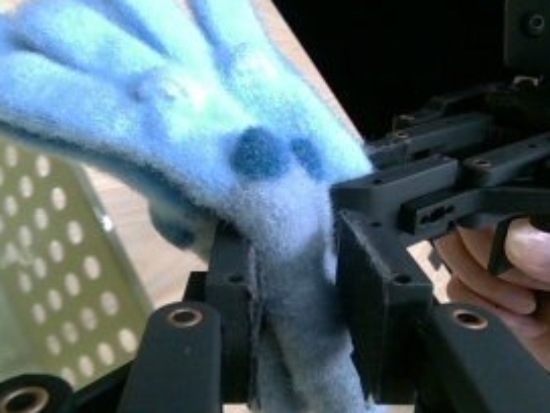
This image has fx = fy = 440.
camera distance: the spot at pixel (294, 312) less than the spot at pixel (104, 211)? (Y/N) Y
camera distance: the spot at pixel (306, 314) less than the spot at pixel (332, 217)? (Y/N) Y
I'd like the distance from the camera to the spot at pixel (284, 227). Answer in centimetres. Tell me briefly. 9cm or so.
How far does the camera sit from the spot at pixel (259, 191)? Answer in centimetres. Answer in a sentence. The depth is 9cm.
